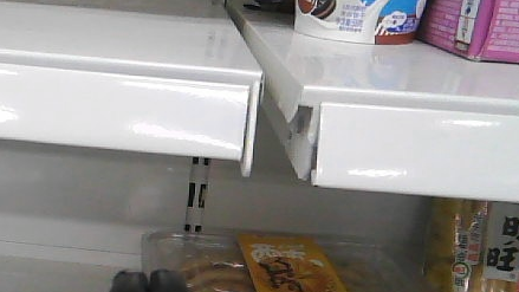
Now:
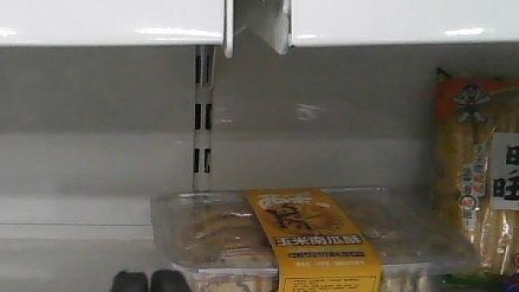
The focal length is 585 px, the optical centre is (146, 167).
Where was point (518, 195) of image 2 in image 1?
[511, 266]
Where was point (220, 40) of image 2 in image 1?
[238, 156]
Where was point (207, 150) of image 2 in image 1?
[203, 186]
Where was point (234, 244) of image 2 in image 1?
out of view
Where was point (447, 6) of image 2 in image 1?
[482, 159]
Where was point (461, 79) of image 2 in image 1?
hidden
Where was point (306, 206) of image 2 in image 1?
[299, 263]
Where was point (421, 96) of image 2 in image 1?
hidden
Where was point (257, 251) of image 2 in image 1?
out of view
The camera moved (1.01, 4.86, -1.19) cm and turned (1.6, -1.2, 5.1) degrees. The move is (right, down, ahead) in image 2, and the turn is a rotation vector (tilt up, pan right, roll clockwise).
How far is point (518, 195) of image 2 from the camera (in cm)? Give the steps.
In image 1: (511, 266)
Lens distortion: small
With the camera's turn undone = (511, 266) rotated by (-1.6, 1.2, -5.1) degrees = (538, 250)
Disparity in y = 250 - 195 = 55 px
Pixels from centre = 250 - 167 = 83 px
Depth = (focal length * move down - pixels from centre * move ahead) / disparity = (585 * 4.86 - 83 * (-1.19)) / 55 = (2843.1 - (-98.77)) / 55 = 2941.87 / 55 = 53.5 cm
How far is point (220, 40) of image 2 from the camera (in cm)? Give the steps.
In image 1: (238, 156)
Lens distortion: small
With the camera's turn undone = (238, 156) rotated by (-1.6, 1.2, -5.1) degrees = (250, 164)
Disparity in y = 164 - 40 = 124 px
Pixels from centre = 164 - 167 = -3 px
Depth = (focal length * move down - pixels from centre * move ahead) / disparity = (585 * 4.86 - (-3) * (-1.19)) / 124 = (2843.1 - 3.57) / 124 = 2839.53 / 124 = 22.9 cm
